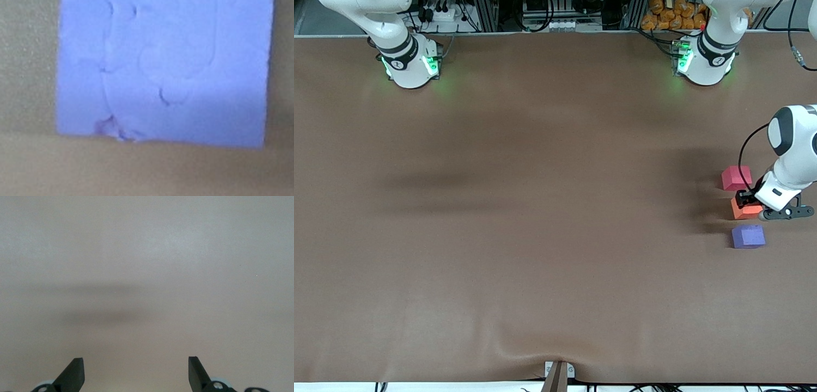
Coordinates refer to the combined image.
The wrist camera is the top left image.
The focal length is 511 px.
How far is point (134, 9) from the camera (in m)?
0.14
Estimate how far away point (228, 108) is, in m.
0.15
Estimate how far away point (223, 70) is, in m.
0.15
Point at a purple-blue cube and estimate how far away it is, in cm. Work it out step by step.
Pixel: (167, 36)
Edges: (58, 33), (270, 44)
Span in the image = √((270 − 58)² + (44 − 33)²) = 212 px
Physical span ≈ 6.1 cm
Distance = focal length × physical span ÷ span in the image = 511 × 6.1 ÷ 212 = 14.7 cm
